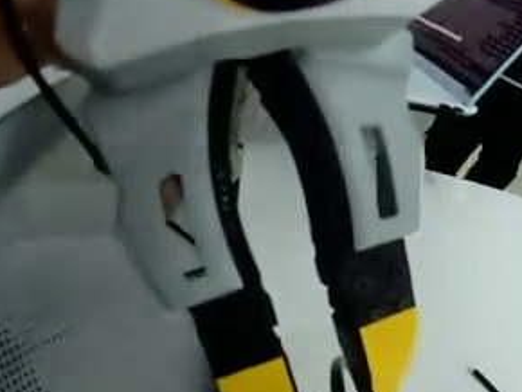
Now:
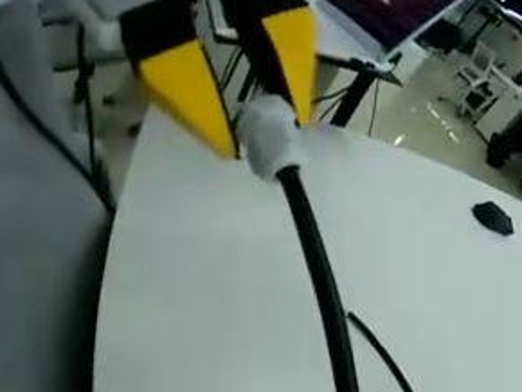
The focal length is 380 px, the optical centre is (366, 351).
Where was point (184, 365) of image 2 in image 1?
out of view
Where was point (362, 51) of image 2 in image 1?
[448, 96]
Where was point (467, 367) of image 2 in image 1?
out of view
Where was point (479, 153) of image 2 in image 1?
out of view
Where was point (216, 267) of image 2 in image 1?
hidden
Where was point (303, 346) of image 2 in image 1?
out of view
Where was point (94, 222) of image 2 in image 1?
hidden
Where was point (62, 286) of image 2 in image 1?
[191, 358]
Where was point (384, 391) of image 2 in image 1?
out of view
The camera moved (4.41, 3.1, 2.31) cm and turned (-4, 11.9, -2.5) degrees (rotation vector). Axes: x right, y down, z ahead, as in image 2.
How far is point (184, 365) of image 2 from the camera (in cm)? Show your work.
In image 1: out of view, so can't triangulate
Depth by eye ~ 26.8 cm
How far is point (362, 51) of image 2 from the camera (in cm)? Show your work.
In image 1: (448, 96)
Lens distortion: too large to triangulate
Depth by eye ~ 42.3 cm
